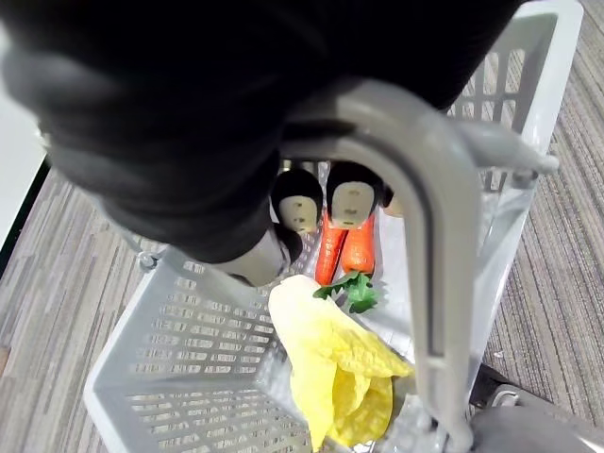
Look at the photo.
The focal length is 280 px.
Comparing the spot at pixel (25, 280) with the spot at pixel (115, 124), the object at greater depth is the spot at pixel (25, 280).
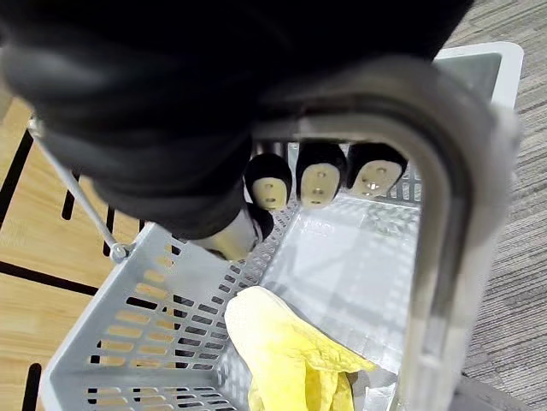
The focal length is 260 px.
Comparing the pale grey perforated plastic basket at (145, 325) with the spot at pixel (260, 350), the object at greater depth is the spot at pixel (260, 350).
